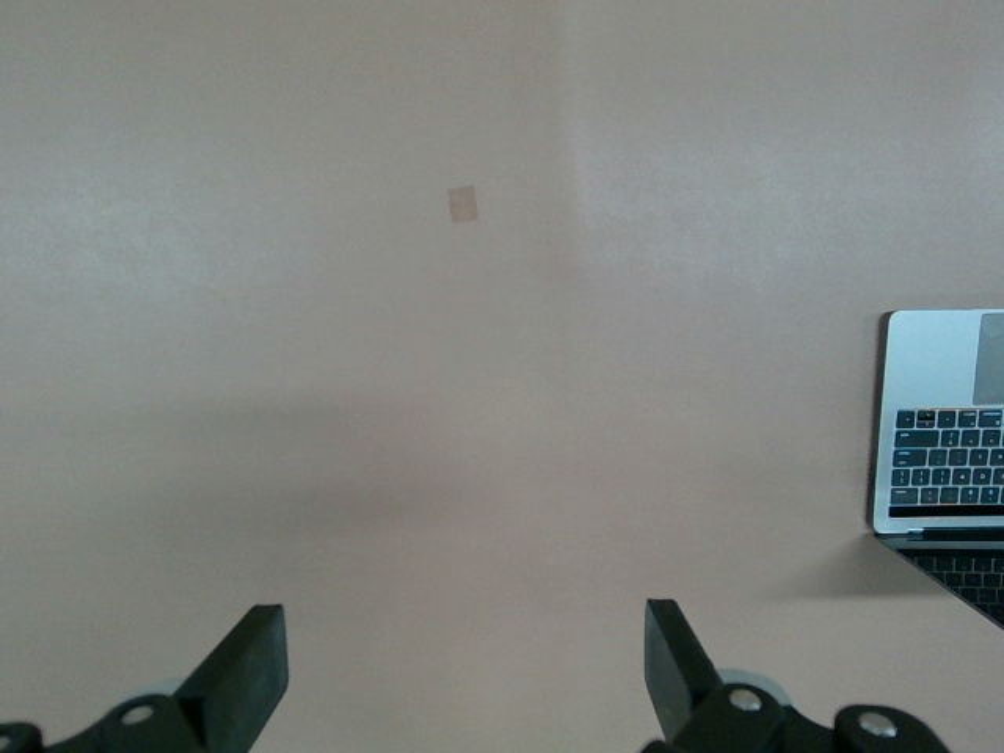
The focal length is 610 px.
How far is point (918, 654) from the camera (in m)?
0.595
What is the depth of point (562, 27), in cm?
51.7
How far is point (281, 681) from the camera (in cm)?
14.8
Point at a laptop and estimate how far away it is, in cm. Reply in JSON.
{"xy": [938, 411], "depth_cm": 55.5}
